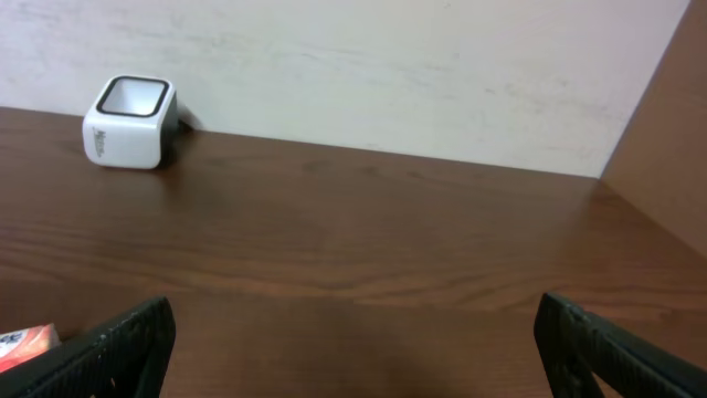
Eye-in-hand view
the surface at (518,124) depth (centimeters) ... 60
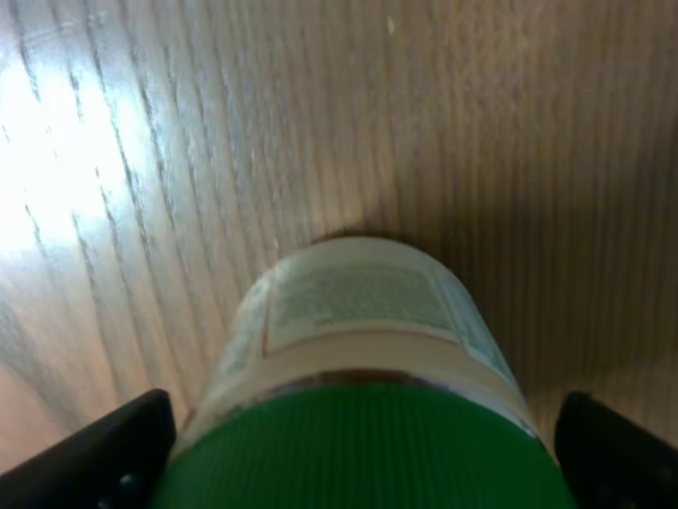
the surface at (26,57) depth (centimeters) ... 11
